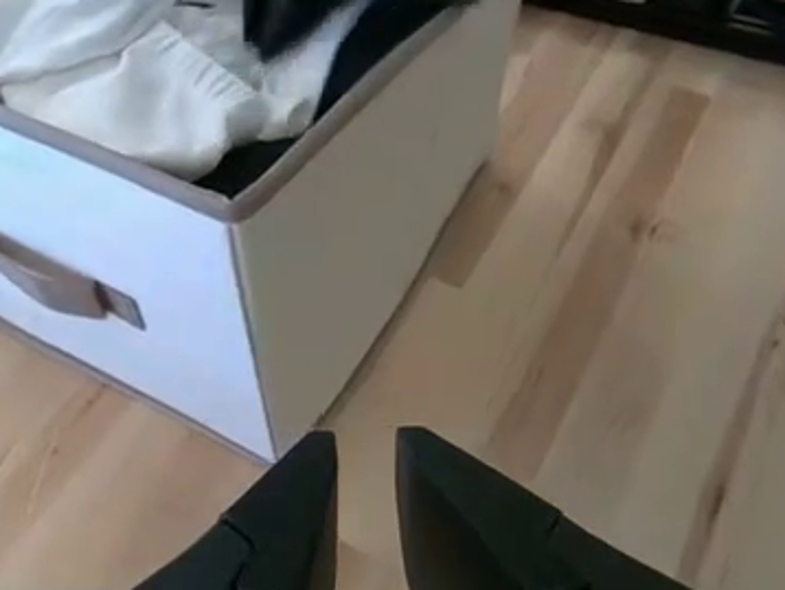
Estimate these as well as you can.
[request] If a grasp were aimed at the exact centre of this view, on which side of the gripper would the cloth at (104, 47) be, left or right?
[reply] left
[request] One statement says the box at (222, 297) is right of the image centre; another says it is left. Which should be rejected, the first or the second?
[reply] the first
